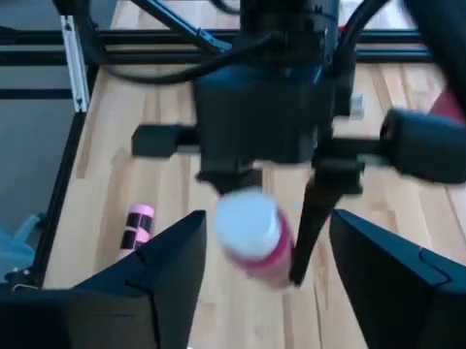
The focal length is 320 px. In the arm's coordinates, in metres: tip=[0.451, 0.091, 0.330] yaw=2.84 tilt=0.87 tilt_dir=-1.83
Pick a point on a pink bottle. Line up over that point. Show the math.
Pink bottle: pixel (252, 229)
Going straight down, the gripper lands at: (267, 314)
Error right in the image ~ -0.008 m
Error up in the image ~ 0.005 m
Image right, in the arm's axes = (cos(yaw), sin(yaw)) = (cos(2.84), sin(2.84)) = (-0.955, 0.297)
Image up, in the arm's axes = (-sin(yaw), cos(yaw)) = (-0.297, -0.955)
Move = error right * image right + error up * image up = -0.008 * (-0.955, 0.297) + 0.005 * (-0.297, -0.955) = (0.006, -0.007) m
New position = tip + move = (0.451, 0.091) + (0.006, -0.007) = (0.457, 0.084) m
Distance to move = sqrt(0.006**2 + (-0.007)**2) = 0.009 m
Already lined up (within 0.02 m)? 0.009 < 0.02, so yes
